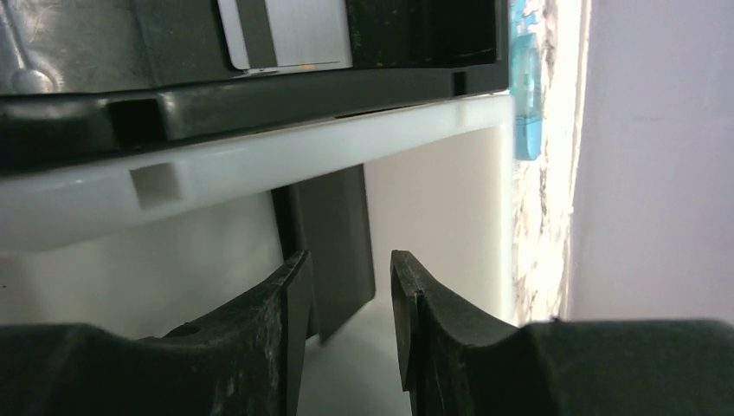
<question>Which is nearer to us in this shot, the surface at (76, 284) or the surface at (434, 229)? Answer in a sentence.</question>
<answer>The surface at (76, 284) is closer to the camera.</answer>
<question>For the log: distance between the surface at (76, 284) and the surface at (170, 356) in inches? Answer in a sentence.</question>
<answer>I'd say 4.0 inches.</answer>
<question>Work out how far the surface at (513, 17) is from the camera's viewpoint. (in inches) Answer in a sentence.</question>
<answer>It's 11.0 inches away.</answer>
<question>What's the distance to the surface at (619, 54) from the camera position in inches? Tell me briefly.</question>
<answer>About 15.5 inches.</answer>
<question>The surface at (128, 311) or the surface at (170, 356): which one is farther away from the camera? Answer in a sentence.</question>
<answer>That would be the surface at (128, 311).</answer>
<question>Give the depth of the surface at (582, 66) relative to the camera. (in inches) Answer in a sentence.</question>
<answer>I'd say 15.9 inches.</answer>
